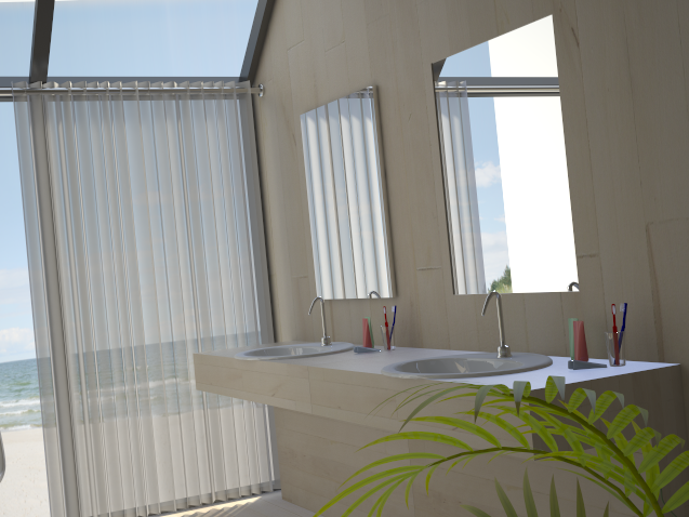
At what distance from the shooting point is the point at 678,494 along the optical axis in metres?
1.10

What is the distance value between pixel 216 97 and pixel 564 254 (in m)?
2.31

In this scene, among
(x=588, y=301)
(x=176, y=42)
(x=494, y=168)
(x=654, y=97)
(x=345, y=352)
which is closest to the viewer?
(x=654, y=97)

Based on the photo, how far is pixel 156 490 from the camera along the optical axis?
4.48 meters

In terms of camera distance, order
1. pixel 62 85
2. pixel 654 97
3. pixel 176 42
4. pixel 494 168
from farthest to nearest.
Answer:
pixel 176 42
pixel 62 85
pixel 494 168
pixel 654 97

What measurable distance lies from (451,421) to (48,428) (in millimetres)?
3498

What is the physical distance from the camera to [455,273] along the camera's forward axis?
11.7 feet

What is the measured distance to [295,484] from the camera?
4588 mm

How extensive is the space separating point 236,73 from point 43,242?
10.9 metres

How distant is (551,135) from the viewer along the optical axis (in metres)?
3.08

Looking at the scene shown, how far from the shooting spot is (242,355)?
4.06 m

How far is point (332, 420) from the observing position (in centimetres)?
421

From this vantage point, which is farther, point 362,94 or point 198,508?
point 198,508

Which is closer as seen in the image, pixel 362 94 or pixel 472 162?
pixel 472 162

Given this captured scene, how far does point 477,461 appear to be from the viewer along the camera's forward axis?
10.9 feet

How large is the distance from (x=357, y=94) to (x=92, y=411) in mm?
1904

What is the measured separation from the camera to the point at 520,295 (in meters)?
3.27

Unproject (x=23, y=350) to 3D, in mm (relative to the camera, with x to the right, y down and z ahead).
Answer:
(-4792, 1383, 13964)

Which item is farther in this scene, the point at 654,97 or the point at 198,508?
the point at 198,508

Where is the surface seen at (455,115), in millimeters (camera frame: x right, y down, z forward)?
(399, -517, 3501)

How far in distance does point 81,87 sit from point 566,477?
9.22ft

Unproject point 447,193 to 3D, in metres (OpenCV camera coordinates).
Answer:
(0.38, -0.24, 3.58)

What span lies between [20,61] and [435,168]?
39.3 ft
